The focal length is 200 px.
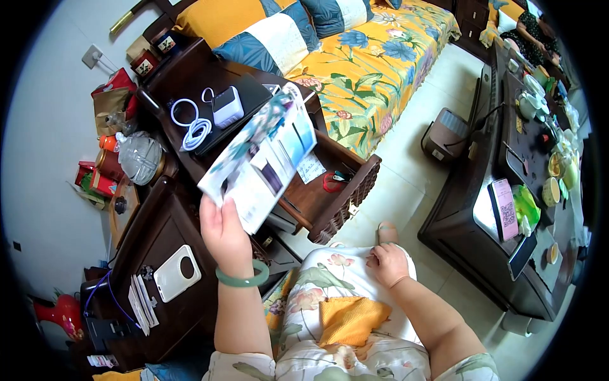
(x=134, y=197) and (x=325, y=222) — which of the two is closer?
(x=325, y=222)

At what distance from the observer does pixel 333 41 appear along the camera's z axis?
82.5 centimetres

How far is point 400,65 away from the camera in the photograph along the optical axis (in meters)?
0.672

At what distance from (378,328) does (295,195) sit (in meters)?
0.394

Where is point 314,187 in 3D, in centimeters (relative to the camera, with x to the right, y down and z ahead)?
(3.9, 1.1, 48.8)

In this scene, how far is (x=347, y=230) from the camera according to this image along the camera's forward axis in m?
0.887

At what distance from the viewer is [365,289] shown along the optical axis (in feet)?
1.274

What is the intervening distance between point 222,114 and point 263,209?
0.714 feet

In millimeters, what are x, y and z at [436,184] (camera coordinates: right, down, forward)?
(730, 8, 853)

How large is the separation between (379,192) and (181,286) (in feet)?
2.868

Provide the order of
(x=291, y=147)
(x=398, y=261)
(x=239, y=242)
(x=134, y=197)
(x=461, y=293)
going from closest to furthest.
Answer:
(x=239, y=242) < (x=291, y=147) < (x=398, y=261) < (x=134, y=197) < (x=461, y=293)

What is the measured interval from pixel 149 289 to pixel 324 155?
0.602m

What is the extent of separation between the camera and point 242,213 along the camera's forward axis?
10.59 inches

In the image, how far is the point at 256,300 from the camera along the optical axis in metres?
0.240

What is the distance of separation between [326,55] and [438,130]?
0.663 meters

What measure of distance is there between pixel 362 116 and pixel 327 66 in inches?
12.97

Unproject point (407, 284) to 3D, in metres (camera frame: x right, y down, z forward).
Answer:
(0.216, 0.202, 0.305)

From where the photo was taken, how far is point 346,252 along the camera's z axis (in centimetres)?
46.4

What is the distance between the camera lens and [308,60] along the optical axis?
80.7cm

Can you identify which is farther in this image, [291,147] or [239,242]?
[291,147]

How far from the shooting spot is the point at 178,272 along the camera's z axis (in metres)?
0.331

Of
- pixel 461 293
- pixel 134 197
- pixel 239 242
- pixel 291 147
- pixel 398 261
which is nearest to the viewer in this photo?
pixel 239 242

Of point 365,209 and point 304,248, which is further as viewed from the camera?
point 304,248
